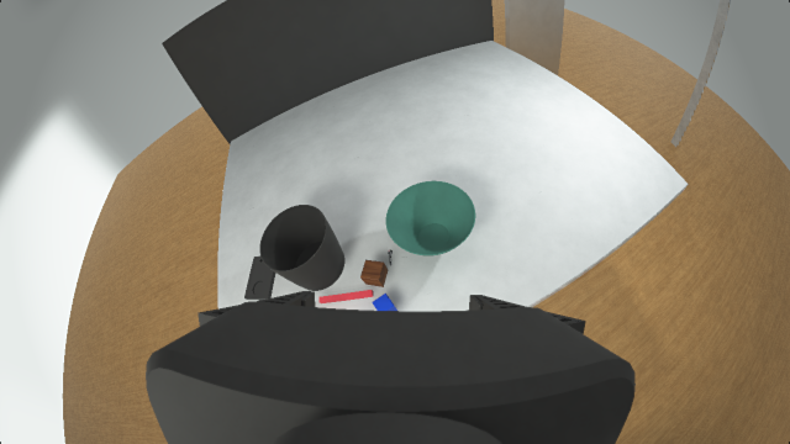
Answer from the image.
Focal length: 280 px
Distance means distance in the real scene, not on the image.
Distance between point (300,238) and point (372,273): 7.1 in
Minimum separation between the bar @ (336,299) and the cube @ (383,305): 0.7 in
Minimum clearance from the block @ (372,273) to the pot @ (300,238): 1.9 in
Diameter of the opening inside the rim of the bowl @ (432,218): 5.9 in
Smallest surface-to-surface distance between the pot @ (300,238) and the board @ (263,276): 1.8 in
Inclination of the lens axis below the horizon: 54°
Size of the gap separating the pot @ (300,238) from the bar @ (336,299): 0.6 in
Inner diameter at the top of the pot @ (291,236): 5.1 in
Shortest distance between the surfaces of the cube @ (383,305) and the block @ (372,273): 0.9 in
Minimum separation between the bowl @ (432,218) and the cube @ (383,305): 3.1 in
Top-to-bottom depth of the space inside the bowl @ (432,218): 2.7 in
